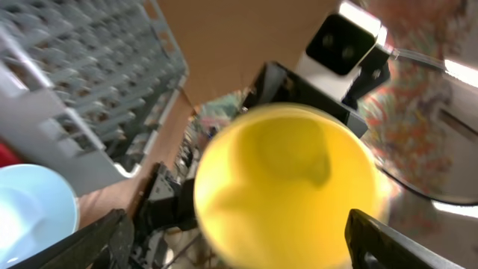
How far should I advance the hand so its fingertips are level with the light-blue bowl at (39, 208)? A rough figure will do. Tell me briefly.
About 16 cm, forward only.
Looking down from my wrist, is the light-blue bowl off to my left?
yes
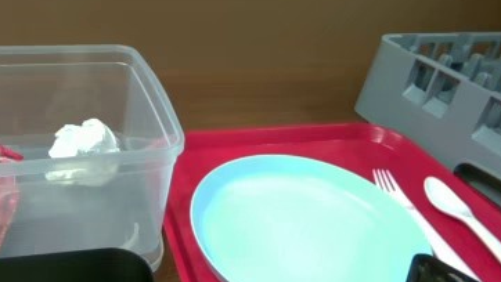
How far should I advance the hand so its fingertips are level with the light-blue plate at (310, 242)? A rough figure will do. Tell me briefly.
About 20 cm, forward only.
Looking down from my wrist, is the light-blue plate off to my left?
no
